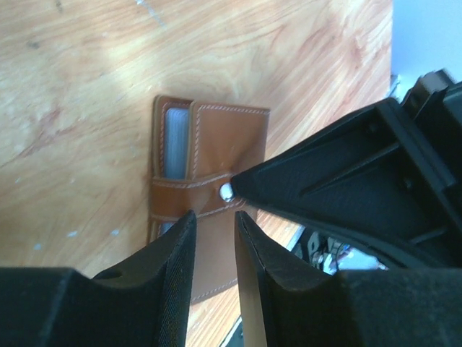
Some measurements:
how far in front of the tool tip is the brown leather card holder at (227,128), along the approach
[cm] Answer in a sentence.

To be level with the brown leather card holder at (227,128), the gripper must still advance 4.3 cm.

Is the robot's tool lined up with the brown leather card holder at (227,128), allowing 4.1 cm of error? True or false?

True.

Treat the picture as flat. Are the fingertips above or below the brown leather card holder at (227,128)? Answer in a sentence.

In the picture, the fingertips are below the brown leather card holder at (227,128).

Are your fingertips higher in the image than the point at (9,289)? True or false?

True.

